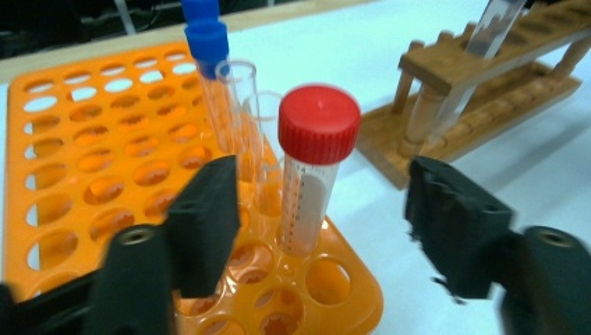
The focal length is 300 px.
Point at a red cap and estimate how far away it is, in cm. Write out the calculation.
Location: (318, 109)
Opposite edges: (279, 124), (358, 124)
Size in the image = 358 - 279 = 79 px
Real size ≈ 1.9 cm
Distance from the camera = focal length × real size / size in the image = 300 × 1.9 / 79 = 7.2 cm
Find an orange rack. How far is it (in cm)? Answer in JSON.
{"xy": [112, 143], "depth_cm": 16.5}
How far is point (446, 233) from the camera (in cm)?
7.4
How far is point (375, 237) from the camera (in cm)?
18.6
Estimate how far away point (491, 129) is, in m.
0.237
